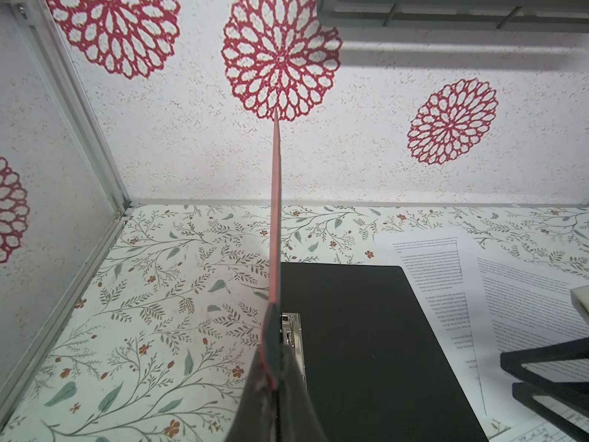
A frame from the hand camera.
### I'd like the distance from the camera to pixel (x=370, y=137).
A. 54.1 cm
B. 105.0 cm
A. 54.1 cm

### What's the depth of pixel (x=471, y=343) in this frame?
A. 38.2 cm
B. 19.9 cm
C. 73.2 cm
A. 38.2 cm

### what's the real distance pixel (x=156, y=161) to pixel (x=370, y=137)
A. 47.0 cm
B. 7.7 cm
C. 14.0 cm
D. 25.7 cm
A. 47.0 cm

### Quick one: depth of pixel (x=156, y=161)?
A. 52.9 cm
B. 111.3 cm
A. 52.9 cm

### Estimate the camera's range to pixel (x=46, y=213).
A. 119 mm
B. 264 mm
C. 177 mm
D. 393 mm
D. 393 mm

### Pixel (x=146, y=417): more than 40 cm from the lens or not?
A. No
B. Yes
A. No

